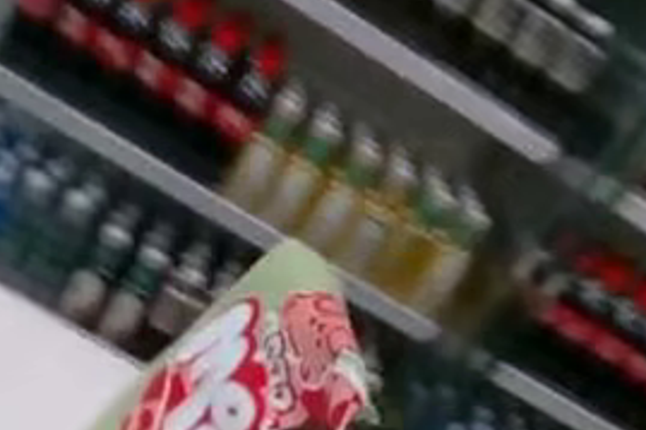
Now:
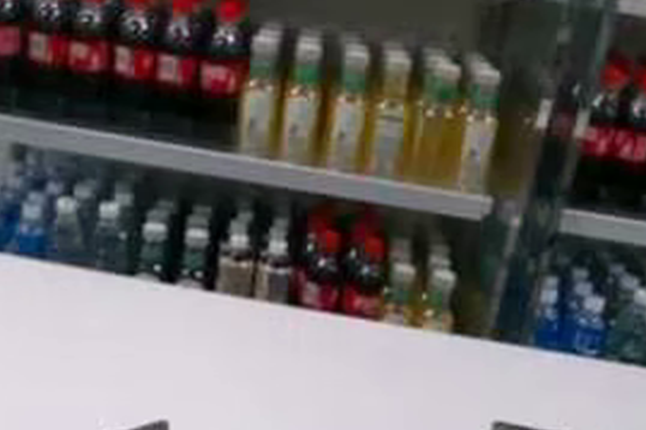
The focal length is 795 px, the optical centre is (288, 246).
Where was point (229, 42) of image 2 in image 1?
[254, 91]
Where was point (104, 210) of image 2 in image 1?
[72, 197]
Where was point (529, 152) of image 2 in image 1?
[492, 300]
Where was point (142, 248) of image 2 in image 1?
[95, 248]
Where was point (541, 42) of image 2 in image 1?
[538, 208]
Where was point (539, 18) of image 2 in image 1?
[543, 186]
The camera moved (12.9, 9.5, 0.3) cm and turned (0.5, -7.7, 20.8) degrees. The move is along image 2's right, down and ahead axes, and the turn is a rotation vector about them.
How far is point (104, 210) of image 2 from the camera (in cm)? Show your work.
Same point in image 1: (72, 197)
Lens distortion: small
With the camera's turn undone = (72, 197) rotated by (-0.5, 7.7, -20.8) degrees = (179, 264)
Shift in x = 179 − 104 = 75 px
Pixels from centre = 179 − 288 = -109 px
Depth = (focal length × move right − pixels from centre × move ahead) ÷ shift = (795 × 12.9 − (-109) × 0.3) ÷ 75 = (10255.5 − (-32.7)) ÷ 75 = 10288.2 ÷ 75 = 137.2 cm
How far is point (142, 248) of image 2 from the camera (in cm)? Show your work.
Same point in image 1: (95, 248)
Lens distortion: small
With the camera's turn undone = (95, 248) rotated by (-0.5, 7.7, -20.8) degrees = (217, 303)
Shift in x = 217 − 142 = 75 px
Pixels from centre = 217 − 288 = -71 px
Depth = (focal length × move right − pixels from centre × move ahead) ÷ shift = (795 × 12.9 − (-71) × 0.3) ÷ 75 = (10255.5 − (-21.3)) ÷ 75 = 10276.8 ÷ 75 = 137.0 cm
